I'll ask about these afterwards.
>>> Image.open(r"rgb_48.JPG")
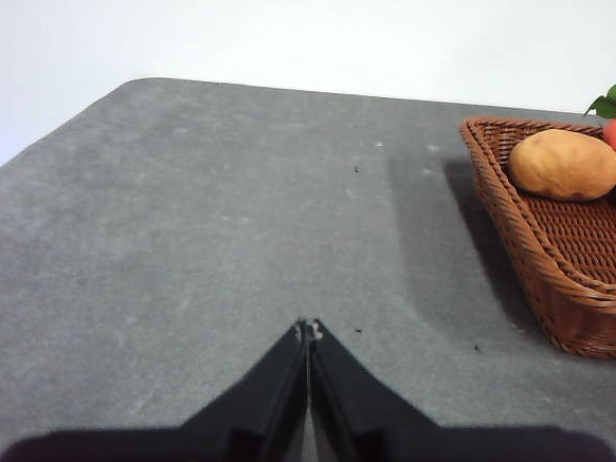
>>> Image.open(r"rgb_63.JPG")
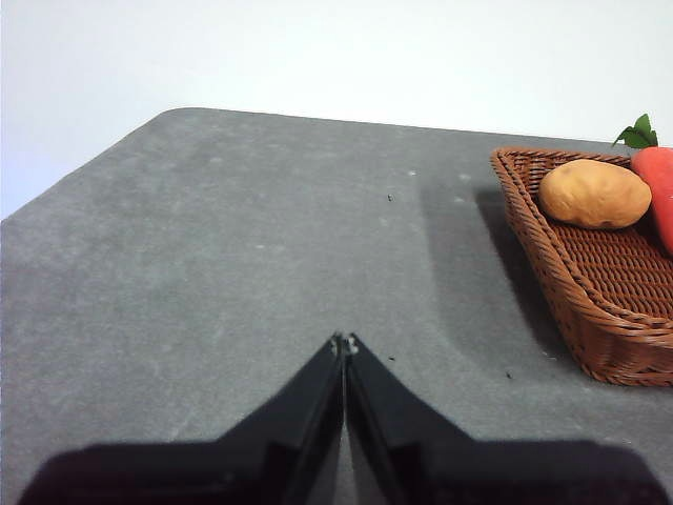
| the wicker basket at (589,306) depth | 25.6 cm |
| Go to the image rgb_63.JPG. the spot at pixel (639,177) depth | 42.9 cm |
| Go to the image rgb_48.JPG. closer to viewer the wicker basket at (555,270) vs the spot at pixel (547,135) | The wicker basket at (555,270) |
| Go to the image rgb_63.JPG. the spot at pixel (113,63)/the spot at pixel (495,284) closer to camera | The spot at pixel (495,284) |
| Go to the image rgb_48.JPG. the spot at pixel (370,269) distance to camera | 35.2 cm |
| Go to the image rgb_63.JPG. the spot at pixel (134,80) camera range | 71.3 cm |
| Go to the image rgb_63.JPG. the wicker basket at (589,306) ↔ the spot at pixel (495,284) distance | 12.1 cm |
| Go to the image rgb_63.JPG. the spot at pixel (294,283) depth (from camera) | 35.8 cm |
